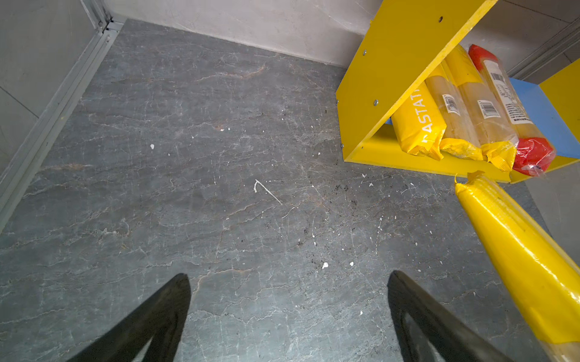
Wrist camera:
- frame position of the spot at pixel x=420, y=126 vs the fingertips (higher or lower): higher
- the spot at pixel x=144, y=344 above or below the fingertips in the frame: below
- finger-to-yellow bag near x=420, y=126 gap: 297mm
